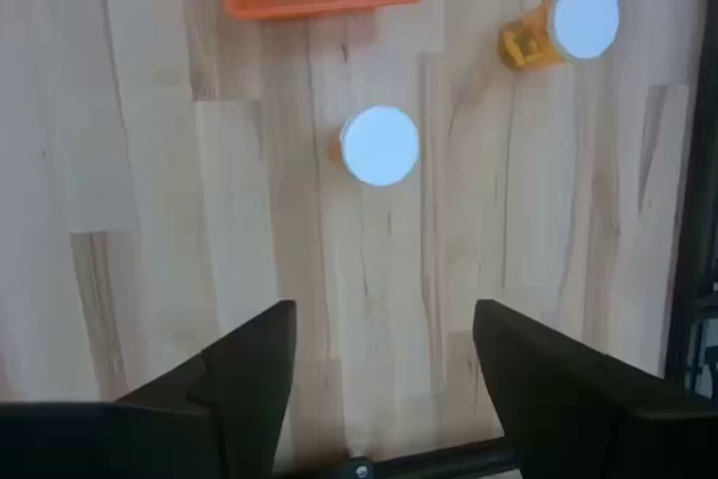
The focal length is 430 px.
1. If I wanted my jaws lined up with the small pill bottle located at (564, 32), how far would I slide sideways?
11.9 centimeters right or so.
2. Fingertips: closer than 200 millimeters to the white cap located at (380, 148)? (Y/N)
Y
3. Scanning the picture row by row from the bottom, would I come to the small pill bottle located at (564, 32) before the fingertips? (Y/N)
N.
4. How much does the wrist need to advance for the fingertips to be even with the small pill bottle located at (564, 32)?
Around 18.6 centimeters forward.
